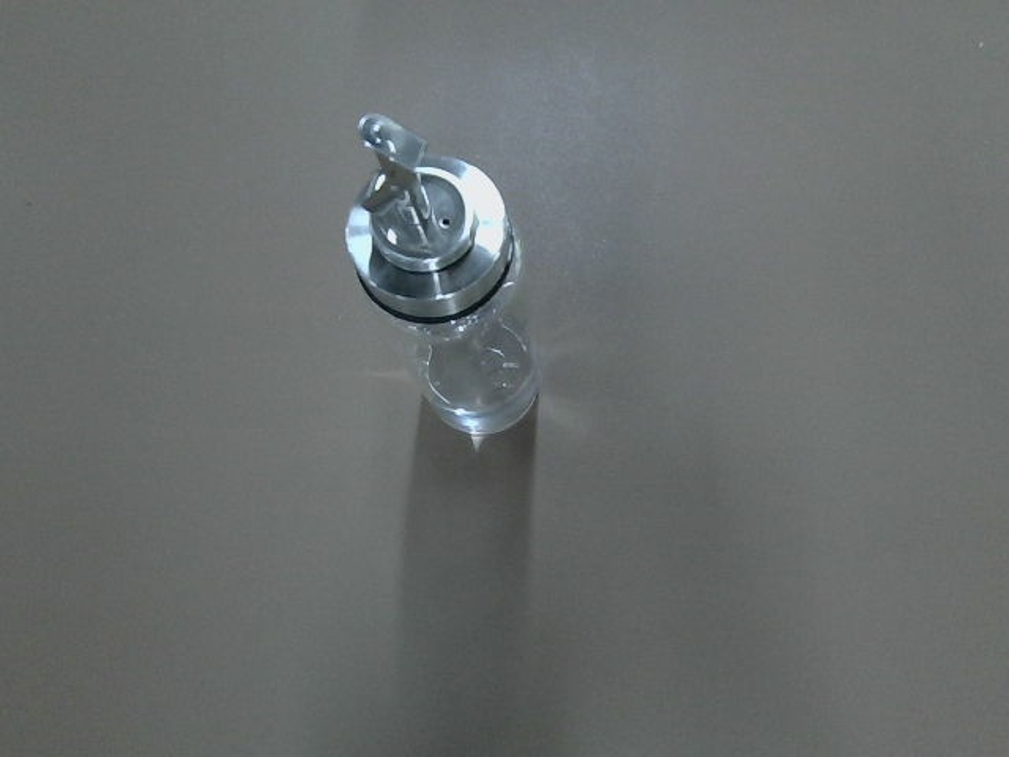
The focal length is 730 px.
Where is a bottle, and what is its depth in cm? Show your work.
Pixel: (432, 243)
Opposite edges: (370, 298), (517, 239)
Span in the image = √((517 − 370)² + (298 − 239)²) = 158 px
Real span ≈ 5.1 cm
Distance = focal length × real span / span in the image = 730 × 5.1 / 158 = 23.6 cm
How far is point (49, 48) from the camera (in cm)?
45.8
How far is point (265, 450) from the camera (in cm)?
38.0
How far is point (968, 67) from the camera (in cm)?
42.2
